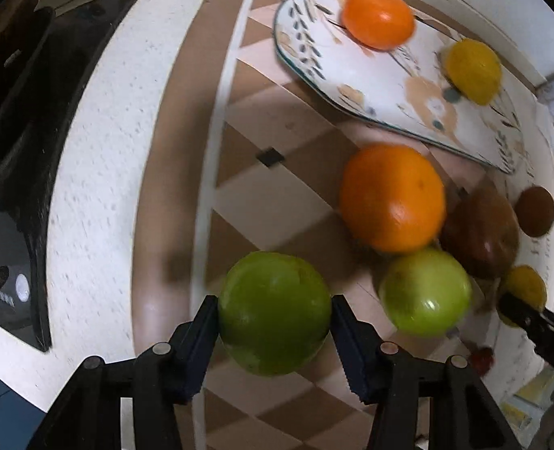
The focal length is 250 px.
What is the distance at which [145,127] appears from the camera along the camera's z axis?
0.147m

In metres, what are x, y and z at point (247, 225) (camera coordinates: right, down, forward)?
(-0.018, 0.000, 0.148)

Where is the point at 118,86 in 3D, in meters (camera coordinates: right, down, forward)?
(-0.127, -0.114, 0.148)

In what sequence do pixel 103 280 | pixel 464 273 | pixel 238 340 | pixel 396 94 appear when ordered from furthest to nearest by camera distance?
pixel 396 94 → pixel 103 280 → pixel 464 273 → pixel 238 340

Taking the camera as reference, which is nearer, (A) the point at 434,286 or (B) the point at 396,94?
(A) the point at 434,286

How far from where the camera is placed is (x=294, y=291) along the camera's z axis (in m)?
0.092

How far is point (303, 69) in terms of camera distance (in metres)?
0.138

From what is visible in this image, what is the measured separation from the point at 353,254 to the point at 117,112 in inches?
7.84

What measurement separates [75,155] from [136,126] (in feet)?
0.192

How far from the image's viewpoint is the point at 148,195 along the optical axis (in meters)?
0.143

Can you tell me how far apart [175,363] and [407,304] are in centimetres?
11.2

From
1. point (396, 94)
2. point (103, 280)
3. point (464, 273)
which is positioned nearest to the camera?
point (464, 273)

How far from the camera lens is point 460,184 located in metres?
0.169

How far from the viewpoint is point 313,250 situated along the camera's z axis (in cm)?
15.1

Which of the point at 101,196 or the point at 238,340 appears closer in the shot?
the point at 238,340

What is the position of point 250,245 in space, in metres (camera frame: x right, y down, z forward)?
(-0.016, 0.012, 0.148)

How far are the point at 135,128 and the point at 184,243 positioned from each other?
9.2 cm

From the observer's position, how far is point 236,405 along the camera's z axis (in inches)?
5.38

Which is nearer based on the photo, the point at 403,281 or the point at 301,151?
the point at 403,281

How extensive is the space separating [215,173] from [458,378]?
0.520 ft

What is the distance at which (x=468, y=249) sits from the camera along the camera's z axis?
0.413 feet

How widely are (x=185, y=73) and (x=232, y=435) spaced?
0.897ft

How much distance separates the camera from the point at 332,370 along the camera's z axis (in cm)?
14.5
